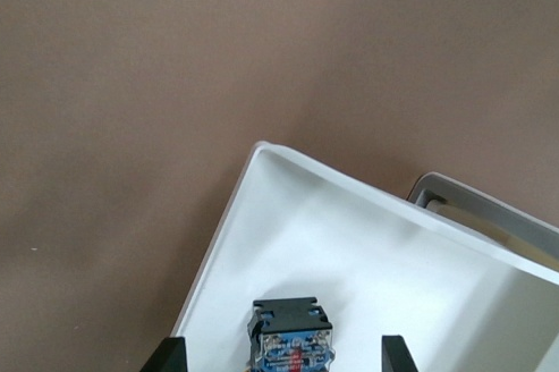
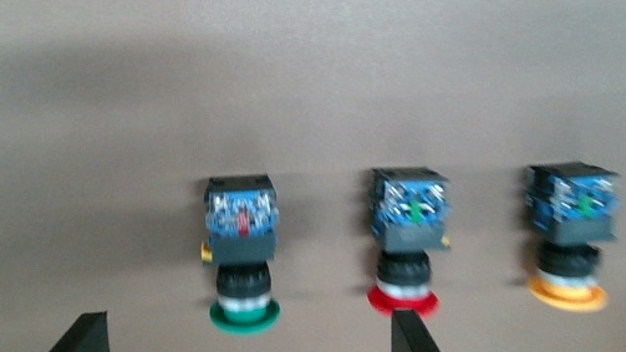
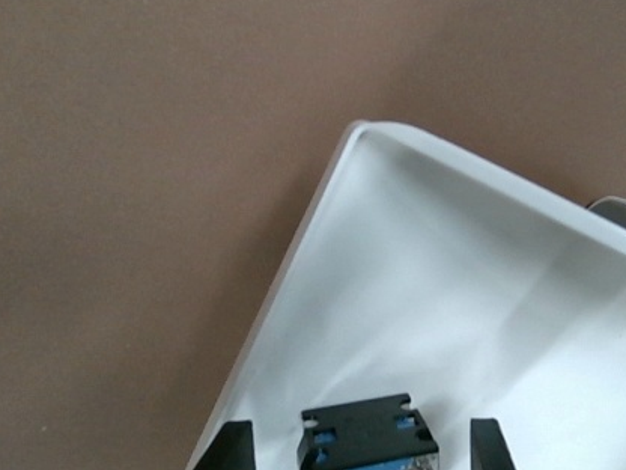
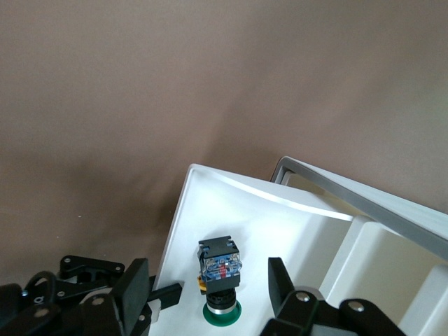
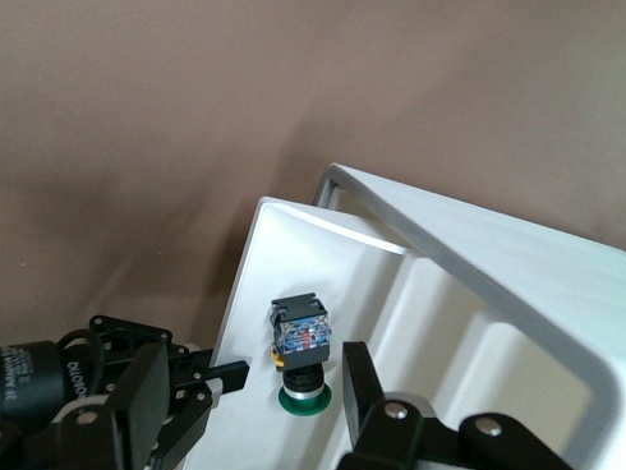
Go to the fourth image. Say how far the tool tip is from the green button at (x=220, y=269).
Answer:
7.4 centimeters
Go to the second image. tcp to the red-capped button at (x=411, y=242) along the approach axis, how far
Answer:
8.7 centimeters
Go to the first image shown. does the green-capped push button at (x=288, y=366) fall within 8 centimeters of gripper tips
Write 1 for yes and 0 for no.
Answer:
1
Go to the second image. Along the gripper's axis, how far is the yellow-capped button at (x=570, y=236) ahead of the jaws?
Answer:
9.4 centimeters
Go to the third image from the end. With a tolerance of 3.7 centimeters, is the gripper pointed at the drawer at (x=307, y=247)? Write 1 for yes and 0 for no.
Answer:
0
